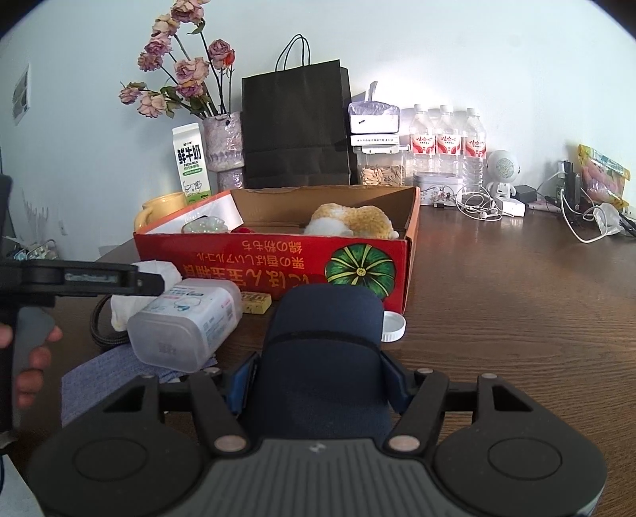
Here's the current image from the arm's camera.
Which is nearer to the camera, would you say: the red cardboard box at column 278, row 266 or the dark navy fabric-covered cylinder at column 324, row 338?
the dark navy fabric-covered cylinder
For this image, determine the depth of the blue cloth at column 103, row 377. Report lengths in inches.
7.3 inches
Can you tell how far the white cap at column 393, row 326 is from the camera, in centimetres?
22.6 centimetres
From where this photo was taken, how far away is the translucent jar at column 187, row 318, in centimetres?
18.1 centimetres
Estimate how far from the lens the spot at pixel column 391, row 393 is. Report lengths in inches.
4.2 inches
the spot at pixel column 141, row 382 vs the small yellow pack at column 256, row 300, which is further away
the small yellow pack at column 256, row 300
